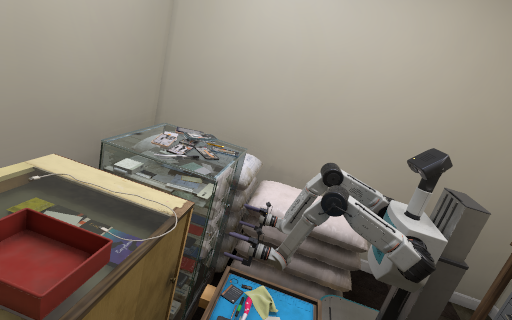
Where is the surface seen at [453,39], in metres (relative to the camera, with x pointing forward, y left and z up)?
(1.995, -1.342, 0.819)

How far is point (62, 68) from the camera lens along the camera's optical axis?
4.965 feet

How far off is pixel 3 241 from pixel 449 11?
8.400ft

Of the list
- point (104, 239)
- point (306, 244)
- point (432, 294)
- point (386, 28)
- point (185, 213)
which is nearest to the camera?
point (104, 239)

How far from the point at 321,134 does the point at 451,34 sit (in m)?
1.089

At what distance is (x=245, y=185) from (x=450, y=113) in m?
1.579

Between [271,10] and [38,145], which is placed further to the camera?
[271,10]

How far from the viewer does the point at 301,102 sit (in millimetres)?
2305

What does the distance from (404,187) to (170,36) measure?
87.68 inches

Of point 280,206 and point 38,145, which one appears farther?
point 280,206

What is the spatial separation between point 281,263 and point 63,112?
55.28 inches

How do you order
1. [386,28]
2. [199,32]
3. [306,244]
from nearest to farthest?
[306,244], [386,28], [199,32]

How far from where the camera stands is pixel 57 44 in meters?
1.443

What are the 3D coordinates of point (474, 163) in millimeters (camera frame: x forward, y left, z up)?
(2165, -1611, -26)

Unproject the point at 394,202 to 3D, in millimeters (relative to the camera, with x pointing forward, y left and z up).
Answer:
(1430, -674, -207)

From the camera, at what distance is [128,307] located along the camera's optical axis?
2.628 ft

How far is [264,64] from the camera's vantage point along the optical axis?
7.509 feet

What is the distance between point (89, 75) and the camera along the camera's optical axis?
1705 millimetres

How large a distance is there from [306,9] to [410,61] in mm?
830

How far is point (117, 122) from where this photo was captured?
209.6 centimetres

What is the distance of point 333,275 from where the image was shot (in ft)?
6.209

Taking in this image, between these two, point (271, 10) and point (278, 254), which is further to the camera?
point (271, 10)

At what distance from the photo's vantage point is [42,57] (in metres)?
1.388
